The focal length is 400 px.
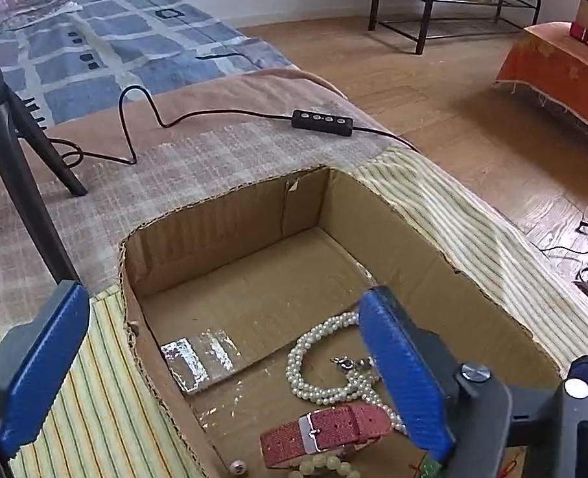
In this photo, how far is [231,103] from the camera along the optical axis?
46.1cm

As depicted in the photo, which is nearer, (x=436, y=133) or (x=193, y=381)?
(x=193, y=381)

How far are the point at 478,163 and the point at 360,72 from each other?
581 millimetres

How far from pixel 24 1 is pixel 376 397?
3.427 ft

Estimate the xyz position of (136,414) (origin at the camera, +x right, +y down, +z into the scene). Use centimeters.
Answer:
(-8.7, 10.7, 20.8)

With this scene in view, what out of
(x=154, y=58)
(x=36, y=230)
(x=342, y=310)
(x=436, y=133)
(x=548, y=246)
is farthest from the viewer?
(x=436, y=133)

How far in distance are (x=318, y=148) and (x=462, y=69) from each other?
58.13 inches

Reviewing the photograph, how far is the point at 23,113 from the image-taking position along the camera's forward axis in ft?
0.716

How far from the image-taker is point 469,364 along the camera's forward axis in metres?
0.084

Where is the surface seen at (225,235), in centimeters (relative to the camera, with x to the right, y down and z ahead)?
(-4.7, -0.3, 27.0)

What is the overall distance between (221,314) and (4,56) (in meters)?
0.736

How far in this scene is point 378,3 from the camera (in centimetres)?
164.7

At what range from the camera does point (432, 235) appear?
334 mm

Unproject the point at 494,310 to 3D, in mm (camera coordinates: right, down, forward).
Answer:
(122, 46, 218)

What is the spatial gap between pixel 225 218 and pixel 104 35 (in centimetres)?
64.2

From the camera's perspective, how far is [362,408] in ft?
0.580

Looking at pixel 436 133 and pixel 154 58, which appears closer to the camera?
pixel 154 58

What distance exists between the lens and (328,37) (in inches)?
63.17

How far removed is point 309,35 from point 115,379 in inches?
66.60

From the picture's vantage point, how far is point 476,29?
207.1 centimetres

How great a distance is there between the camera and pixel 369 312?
0.113 meters

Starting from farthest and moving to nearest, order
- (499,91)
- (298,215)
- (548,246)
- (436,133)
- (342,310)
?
(499,91)
(436,133)
(548,246)
(298,215)
(342,310)

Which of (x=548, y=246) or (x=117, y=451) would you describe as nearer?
(x=117, y=451)
